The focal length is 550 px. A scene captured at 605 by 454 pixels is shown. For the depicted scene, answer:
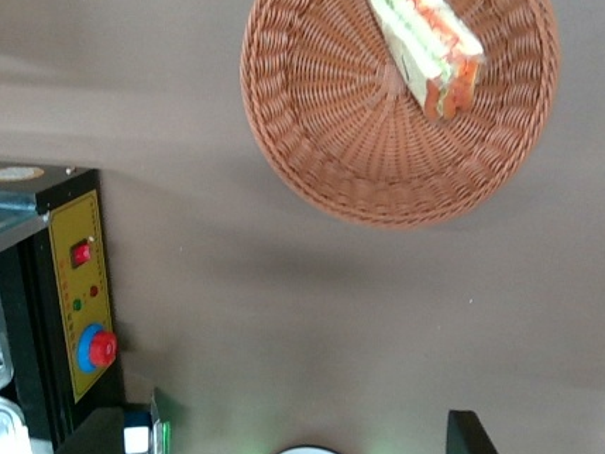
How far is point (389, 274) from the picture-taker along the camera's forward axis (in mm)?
635

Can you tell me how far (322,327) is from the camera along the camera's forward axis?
0.674 metres

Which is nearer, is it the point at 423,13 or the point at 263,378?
the point at 423,13

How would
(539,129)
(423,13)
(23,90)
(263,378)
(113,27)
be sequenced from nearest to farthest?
(423,13)
(539,129)
(113,27)
(23,90)
(263,378)

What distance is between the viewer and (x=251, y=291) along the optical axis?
675mm

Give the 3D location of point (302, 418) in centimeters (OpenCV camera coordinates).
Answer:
(0.0, 25.6, 72.5)

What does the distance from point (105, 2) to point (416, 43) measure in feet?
1.126

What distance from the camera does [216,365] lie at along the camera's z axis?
72.1 cm

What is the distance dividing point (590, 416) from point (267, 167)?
19.59 inches

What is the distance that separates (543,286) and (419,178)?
0.638 ft

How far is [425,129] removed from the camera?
55.9 cm

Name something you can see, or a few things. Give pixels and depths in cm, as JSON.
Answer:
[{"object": "black control box", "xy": [79, 292], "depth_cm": 62.4}]

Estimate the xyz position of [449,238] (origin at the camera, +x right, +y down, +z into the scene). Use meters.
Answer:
(0.165, 0.014, 0.608)

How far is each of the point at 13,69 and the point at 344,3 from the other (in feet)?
1.250

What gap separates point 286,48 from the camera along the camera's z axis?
55.9 cm

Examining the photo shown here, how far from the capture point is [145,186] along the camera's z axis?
2.144 ft

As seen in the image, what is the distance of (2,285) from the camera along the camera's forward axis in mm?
576

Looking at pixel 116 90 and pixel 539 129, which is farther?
pixel 116 90
